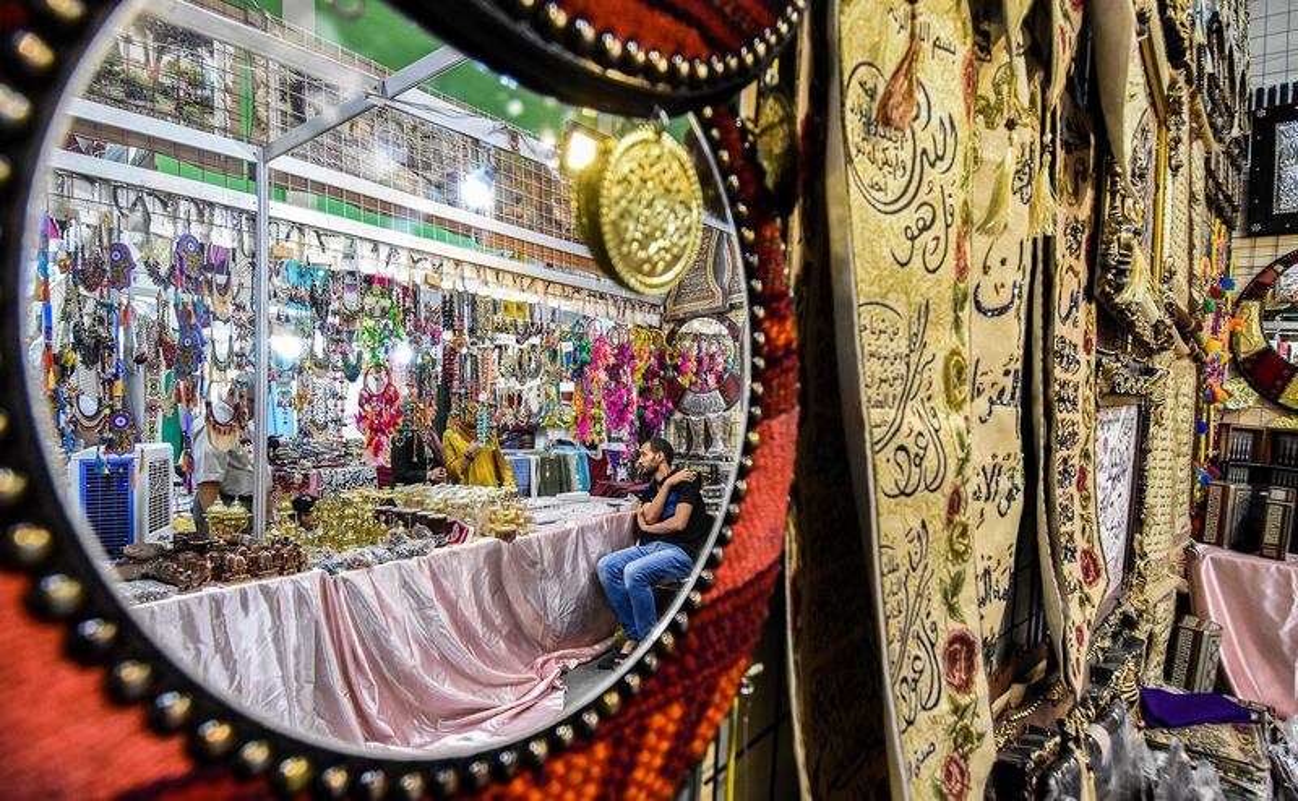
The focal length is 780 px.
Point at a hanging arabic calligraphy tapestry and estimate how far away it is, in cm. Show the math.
Position in the image: (998, 323)
Endpoints: (988, 659), (1003, 31)
Apparent size = √((1003 - 988)² + (659 - 31)²) = 628 px
Real size ≈ 90.0 cm
Distance = focal length × real size / apparent size = 780 × 90.0 / 628 = 111.8 cm
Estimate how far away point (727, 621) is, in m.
0.707
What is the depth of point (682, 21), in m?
0.579
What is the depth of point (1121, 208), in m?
1.642
